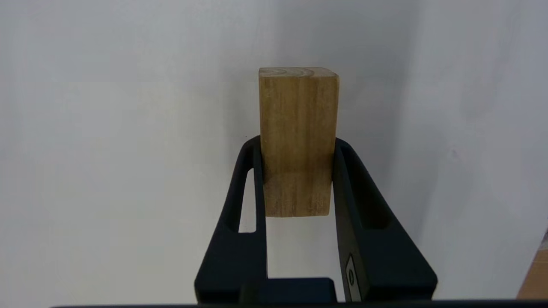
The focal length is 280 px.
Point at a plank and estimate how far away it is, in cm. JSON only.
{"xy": [297, 89], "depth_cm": 9.4}
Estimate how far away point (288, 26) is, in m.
0.118
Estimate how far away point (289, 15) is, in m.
0.117
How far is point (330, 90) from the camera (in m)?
0.095
